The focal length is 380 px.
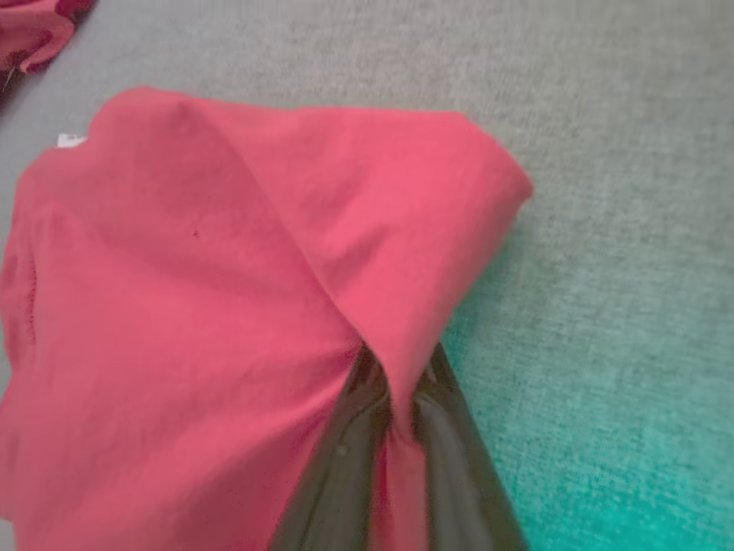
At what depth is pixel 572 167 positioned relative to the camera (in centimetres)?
9.6

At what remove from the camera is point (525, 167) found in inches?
3.99

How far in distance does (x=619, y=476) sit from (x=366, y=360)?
0.202 feet

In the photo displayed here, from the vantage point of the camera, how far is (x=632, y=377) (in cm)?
7.9

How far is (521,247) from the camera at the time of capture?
97 millimetres

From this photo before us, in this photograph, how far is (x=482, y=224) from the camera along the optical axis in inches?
3.30

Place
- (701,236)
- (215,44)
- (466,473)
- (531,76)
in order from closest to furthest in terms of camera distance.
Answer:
(466,473), (701,236), (531,76), (215,44)

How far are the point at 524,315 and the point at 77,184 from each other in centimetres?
15.2

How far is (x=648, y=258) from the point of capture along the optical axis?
83mm

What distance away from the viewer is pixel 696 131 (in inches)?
3.30

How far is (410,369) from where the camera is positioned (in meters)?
0.08

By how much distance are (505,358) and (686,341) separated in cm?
3.9

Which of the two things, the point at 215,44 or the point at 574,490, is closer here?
the point at 574,490

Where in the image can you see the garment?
[196,306]

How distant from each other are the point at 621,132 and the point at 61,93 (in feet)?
1.15

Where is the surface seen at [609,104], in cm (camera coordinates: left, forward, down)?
(-6.3, 9.5, -4.4)

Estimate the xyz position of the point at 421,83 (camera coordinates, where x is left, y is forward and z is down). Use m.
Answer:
(-0.018, 0.126, -0.062)

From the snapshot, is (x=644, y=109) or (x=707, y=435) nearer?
(x=707, y=435)
